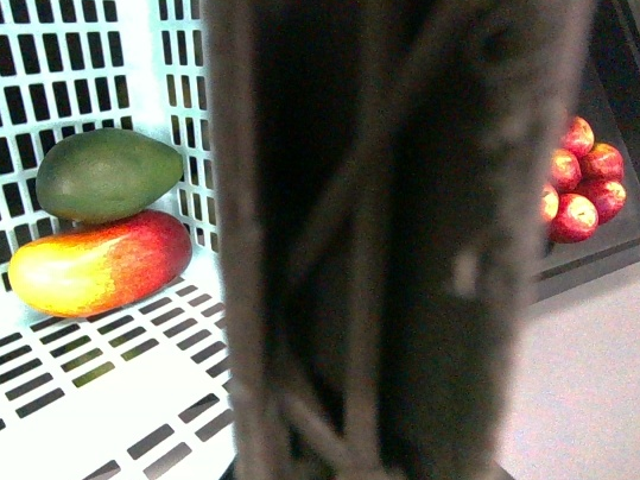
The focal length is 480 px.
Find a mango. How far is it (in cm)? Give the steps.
Pixel: (101, 264)
Opposite edges: (14, 291), (190, 244)
Apparent size = √((190 - 14)² + (291 - 244)²) = 182 px
Actual size ≈ 11.0 cm
Depth = focal length × actual size / apparent size = 480 × 11.0 / 182 = 29.0 cm
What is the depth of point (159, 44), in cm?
30.6
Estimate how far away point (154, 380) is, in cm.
24.9
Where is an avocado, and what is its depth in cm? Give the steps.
Pixel: (108, 175)
Opposite edges: (36, 189), (181, 159)
Apparent size = √((181 - 36)² + (189 - 159)²) = 148 px
Actual size ≈ 9.0 cm
Depth = focal length × actual size / apparent size = 480 × 9.0 / 148 = 29.2 cm
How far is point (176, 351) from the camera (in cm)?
26.7
